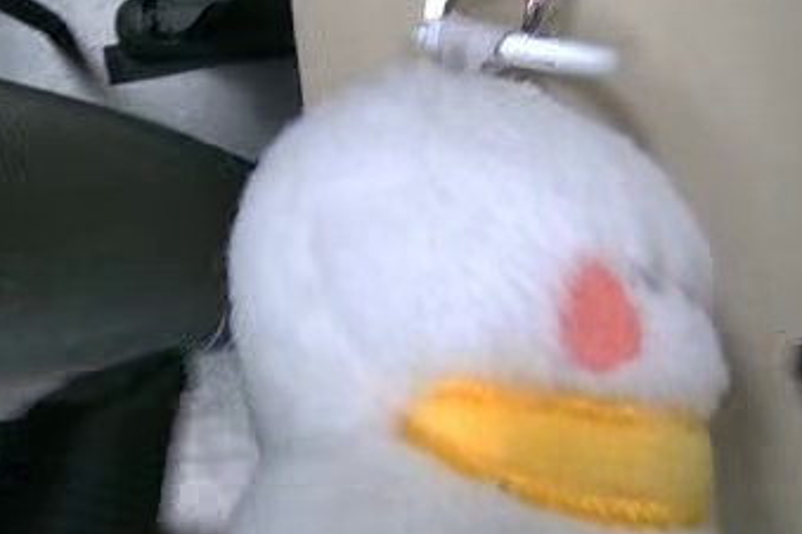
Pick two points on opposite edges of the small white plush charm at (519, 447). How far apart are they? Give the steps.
True size ≈ 4.6 cm
Opposite edges: (260, 443), (707, 450)
Size in the image = √((707 − 260)² + (450 − 443)²) = 447 px
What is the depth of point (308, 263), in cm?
9.5
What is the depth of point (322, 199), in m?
0.096
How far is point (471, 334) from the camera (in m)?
0.088
